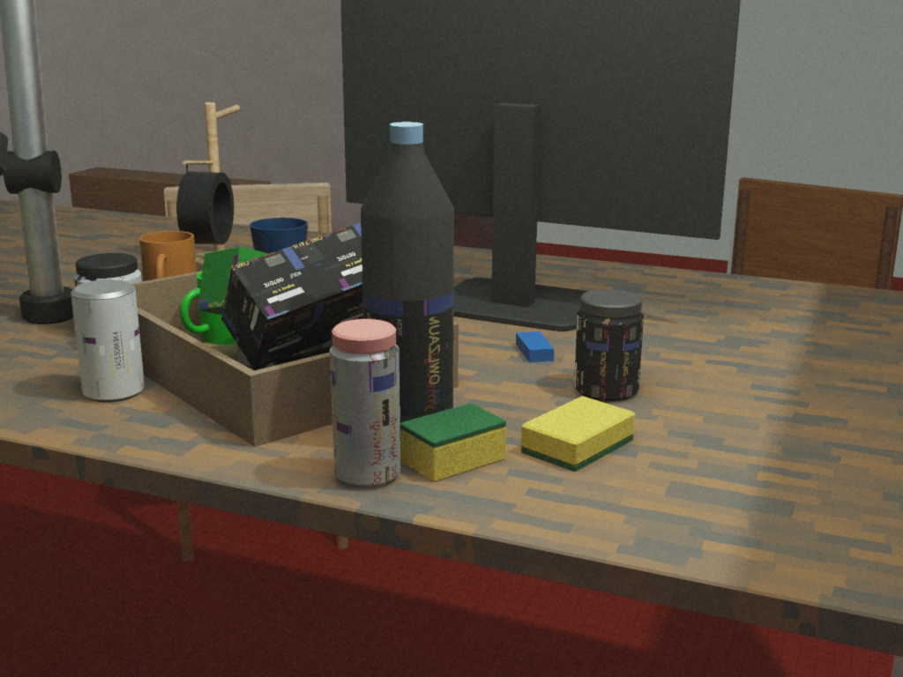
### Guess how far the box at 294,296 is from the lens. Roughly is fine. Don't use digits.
one thousand seventy-five millimetres

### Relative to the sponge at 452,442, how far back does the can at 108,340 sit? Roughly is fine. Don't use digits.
one hundred fifty-five millimetres

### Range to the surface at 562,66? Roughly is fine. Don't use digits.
one thousand three hundred eighty-one millimetres

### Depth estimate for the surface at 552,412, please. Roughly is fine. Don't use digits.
one thousand sixty-seven millimetres

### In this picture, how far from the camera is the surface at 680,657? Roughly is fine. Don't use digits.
two thousand two hundred seventy-four millimetres

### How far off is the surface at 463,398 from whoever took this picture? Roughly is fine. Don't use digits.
one thousand one hundred eighty-three millimetres

